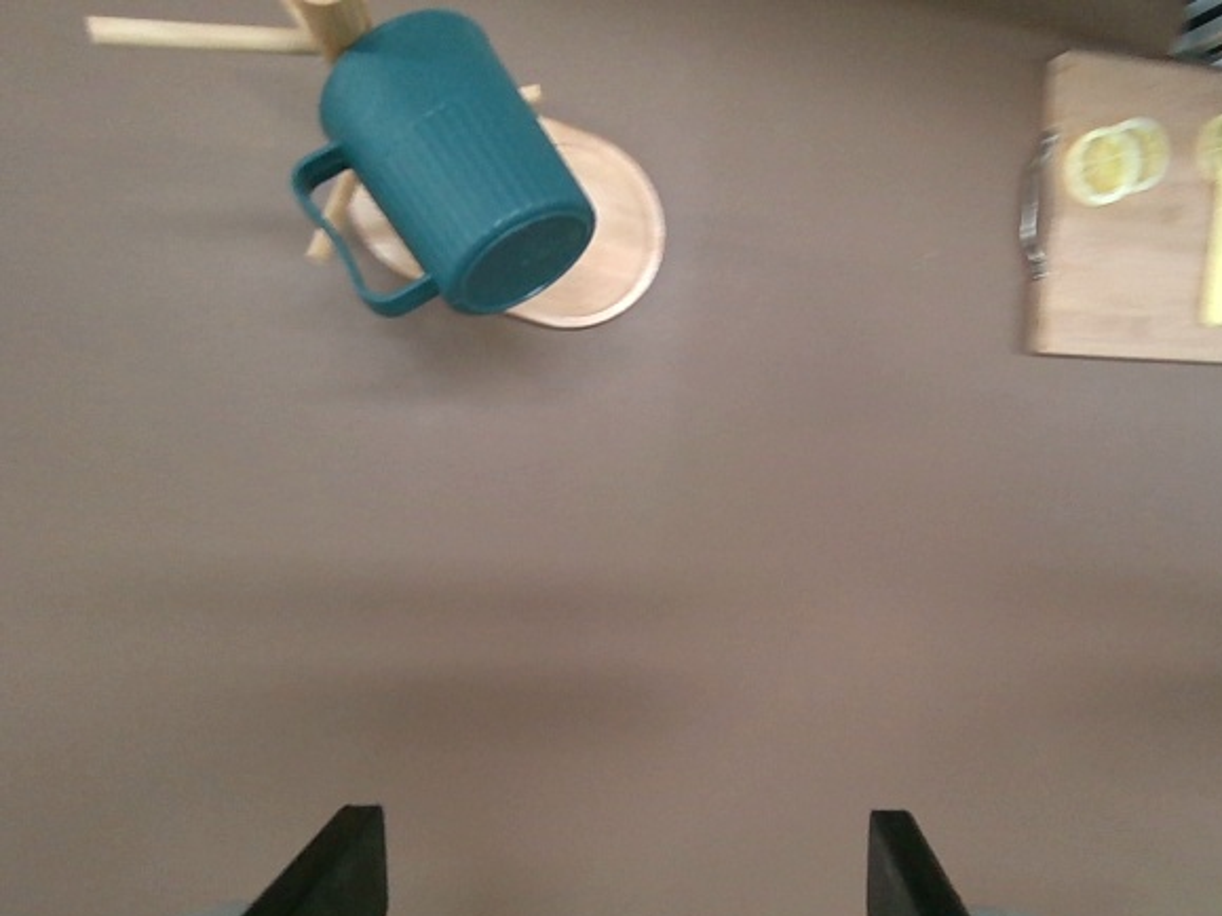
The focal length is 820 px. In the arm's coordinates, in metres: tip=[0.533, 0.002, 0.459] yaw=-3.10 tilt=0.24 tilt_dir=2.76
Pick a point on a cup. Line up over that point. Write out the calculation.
Cup: pixel (425, 110)
Going straight down, the gripper lands at: (530, 488)
Offset right in the picture ≈ -0.042 m
Offset up in the picture ≈ 0.190 m
Picture right, in the arm's axes = (cos(yaw), sin(yaw)) = (cos(-3.10), sin(-3.10)) = (-0.999, -0.042)
Picture up, in the arm's axes = (-sin(yaw), cos(yaw)) = (0.042, -0.999)
Move = offset right · picture right + offset up · picture up = -0.042 · (-0.999, -0.042) + 0.190 · (0.042, -0.999) = (0.050, -0.188) m
Target = tip + move = (0.533, 0.002) + (0.050, -0.188) = (0.583, -0.186) m
Length of the move = √(0.050² + (-0.188)²) = 0.195 m
Lined up before the move (within 0.02 m)? 0.195 ≥ 0.02, so no
